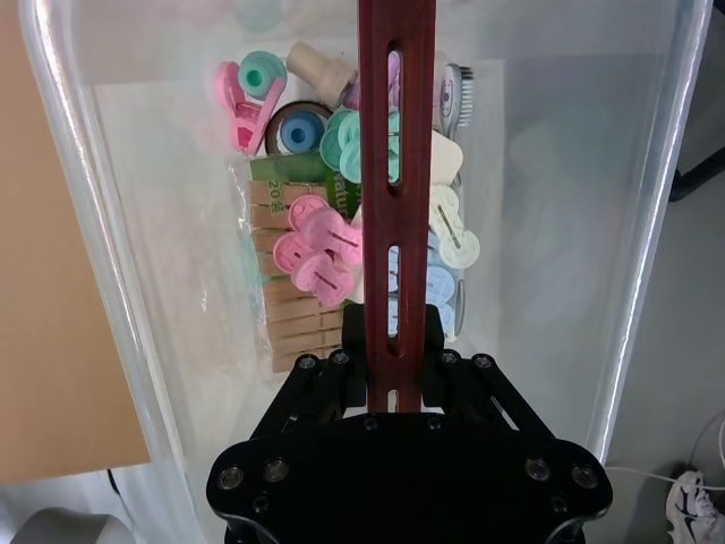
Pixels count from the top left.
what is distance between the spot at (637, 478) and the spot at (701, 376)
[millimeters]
Straight line: 347mm.
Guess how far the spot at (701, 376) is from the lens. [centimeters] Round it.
I'd estimate 116cm.
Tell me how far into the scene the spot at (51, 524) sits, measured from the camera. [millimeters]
Roughly 484mm.
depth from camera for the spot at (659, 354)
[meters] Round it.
Looks like 1.12m.
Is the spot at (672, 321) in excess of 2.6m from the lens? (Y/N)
N.
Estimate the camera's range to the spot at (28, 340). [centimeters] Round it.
The depth is 40cm.
